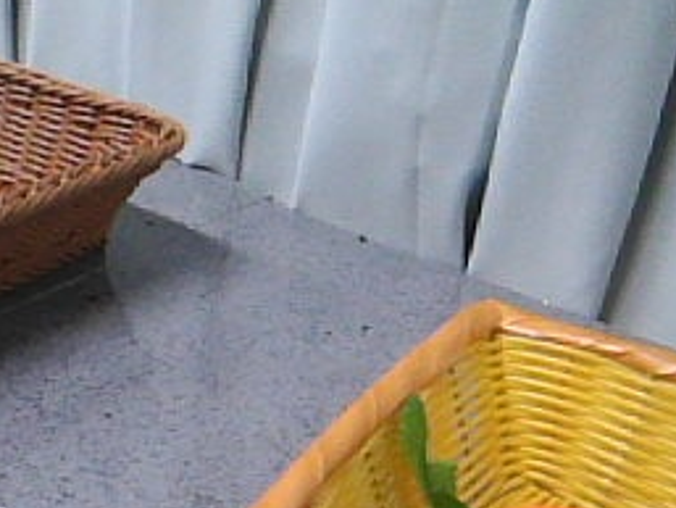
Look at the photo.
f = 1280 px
Can you tell how far point (x=390, y=330) is from the camera?
64.5 centimeters
What distance separates point (x=6, y=377) from the camera?
53.6 centimeters
Please determine how far apart point (x=6, y=377) and point (x=519, y=422) are.
21.4 centimeters
In this picture, how far from the camera is point (x=130, y=290)?
63.5 centimeters
Compared with point (x=380, y=146), is point (x=519, y=422) farther from the camera?
no
what depth is point (x=74, y=461) at
48.8 centimeters
From where this photo was taken, how far away is point (x=111, y=59)?
81.9 centimeters
Can you estimate how far point (x=74, y=461) is from point (x=130, y=290)?
15.9 centimeters
